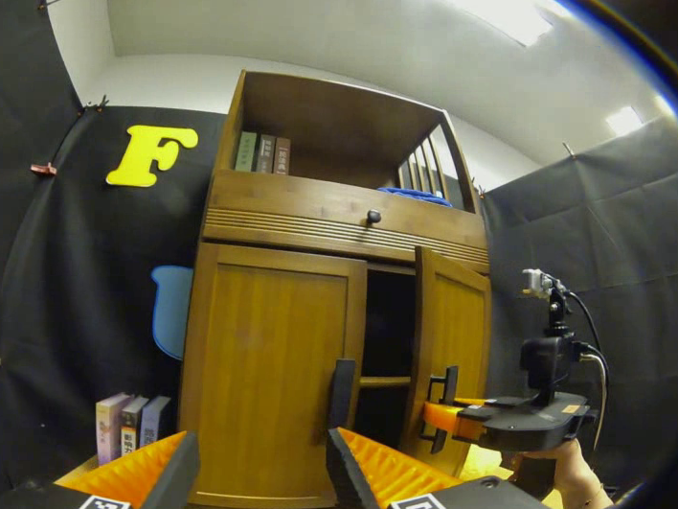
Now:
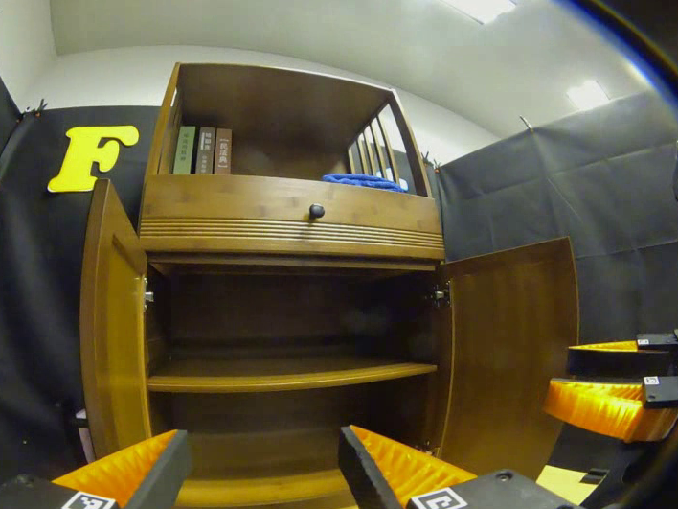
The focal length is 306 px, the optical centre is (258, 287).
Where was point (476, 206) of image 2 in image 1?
[519, 233]
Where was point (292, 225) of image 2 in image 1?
[350, 228]
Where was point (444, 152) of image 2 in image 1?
[490, 180]
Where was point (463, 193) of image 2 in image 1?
[507, 220]
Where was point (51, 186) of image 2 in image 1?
[109, 179]
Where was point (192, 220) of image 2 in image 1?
[256, 215]
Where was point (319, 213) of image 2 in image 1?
[376, 219]
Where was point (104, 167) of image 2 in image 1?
[164, 166]
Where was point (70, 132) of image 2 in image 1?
[131, 129]
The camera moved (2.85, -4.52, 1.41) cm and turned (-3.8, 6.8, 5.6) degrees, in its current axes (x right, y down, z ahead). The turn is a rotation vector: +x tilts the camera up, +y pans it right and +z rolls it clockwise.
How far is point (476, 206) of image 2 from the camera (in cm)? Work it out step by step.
In image 1: (519, 233)
Lens distortion: too large to triangulate
Depth ≈ 109.7 cm
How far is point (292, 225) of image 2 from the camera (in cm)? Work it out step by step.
In image 1: (350, 228)
Lens distortion: too large to triangulate
Depth ≈ 48.2 cm
